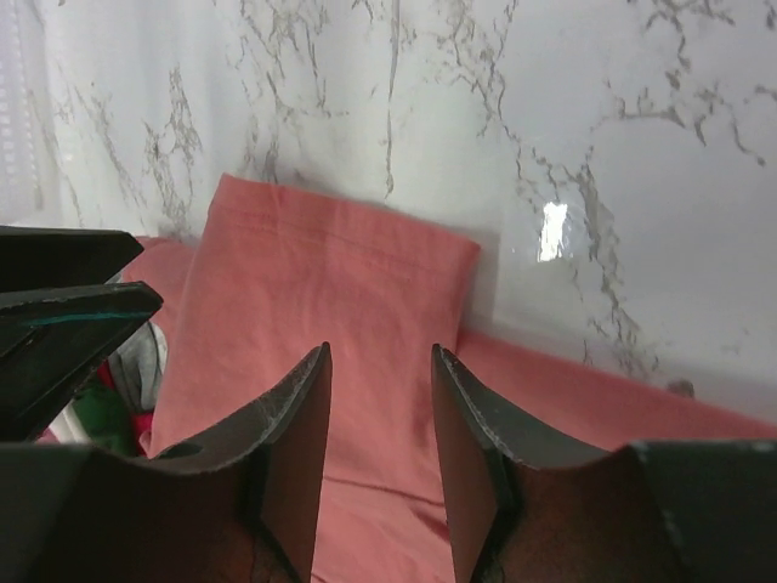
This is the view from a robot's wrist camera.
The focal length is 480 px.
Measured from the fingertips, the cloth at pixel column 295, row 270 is 7.8 centimeters away.
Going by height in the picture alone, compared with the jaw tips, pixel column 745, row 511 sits lower.
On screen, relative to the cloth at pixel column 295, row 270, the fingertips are lower.
